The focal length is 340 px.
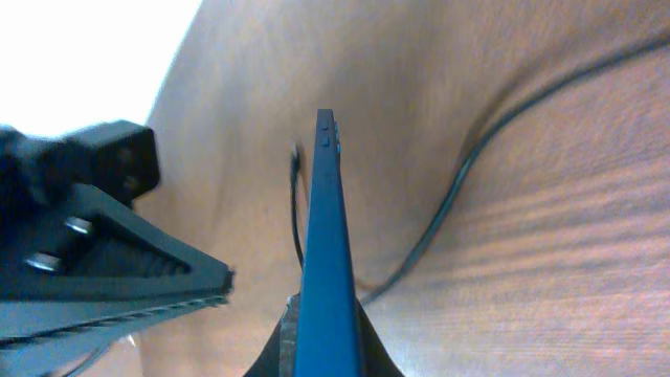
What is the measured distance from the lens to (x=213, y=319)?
0.460 meters

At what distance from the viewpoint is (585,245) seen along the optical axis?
0.479 feet

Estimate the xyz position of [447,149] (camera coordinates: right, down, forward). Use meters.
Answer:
(0.066, -0.022, 0.193)

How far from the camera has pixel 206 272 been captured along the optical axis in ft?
0.427

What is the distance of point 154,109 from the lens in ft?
2.121

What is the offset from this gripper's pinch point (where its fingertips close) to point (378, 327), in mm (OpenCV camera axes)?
(33, 63, 142)

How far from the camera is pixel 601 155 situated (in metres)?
0.141

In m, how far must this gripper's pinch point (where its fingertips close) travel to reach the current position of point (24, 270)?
0.097

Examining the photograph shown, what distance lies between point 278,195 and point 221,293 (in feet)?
0.650

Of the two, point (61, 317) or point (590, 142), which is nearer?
point (61, 317)

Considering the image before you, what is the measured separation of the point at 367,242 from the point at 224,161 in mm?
246

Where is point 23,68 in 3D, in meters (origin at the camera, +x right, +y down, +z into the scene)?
(-0.458, -0.177, 0.501)

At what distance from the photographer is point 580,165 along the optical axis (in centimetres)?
14.6

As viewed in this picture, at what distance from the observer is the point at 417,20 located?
0.206m

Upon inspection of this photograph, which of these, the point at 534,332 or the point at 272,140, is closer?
the point at 534,332

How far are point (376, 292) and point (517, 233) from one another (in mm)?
106

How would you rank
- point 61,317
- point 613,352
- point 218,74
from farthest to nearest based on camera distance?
point 218,74, point 613,352, point 61,317

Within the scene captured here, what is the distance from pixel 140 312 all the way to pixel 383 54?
0.199m

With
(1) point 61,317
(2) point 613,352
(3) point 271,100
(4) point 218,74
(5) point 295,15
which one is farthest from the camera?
(4) point 218,74

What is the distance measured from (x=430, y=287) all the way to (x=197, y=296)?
136 millimetres

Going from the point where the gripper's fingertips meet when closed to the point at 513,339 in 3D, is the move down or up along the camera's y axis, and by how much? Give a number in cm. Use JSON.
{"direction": "down", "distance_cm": 4.2}

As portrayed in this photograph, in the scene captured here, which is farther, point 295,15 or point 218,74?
point 218,74

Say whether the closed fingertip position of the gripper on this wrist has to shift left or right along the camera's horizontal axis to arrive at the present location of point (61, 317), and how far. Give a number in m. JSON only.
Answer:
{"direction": "left", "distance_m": 0.091}

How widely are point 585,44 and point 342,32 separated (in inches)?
6.31

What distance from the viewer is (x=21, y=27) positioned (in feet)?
1.433

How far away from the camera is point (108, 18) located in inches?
17.96

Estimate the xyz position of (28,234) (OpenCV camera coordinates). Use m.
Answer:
(-0.102, 0.016, 0.114)
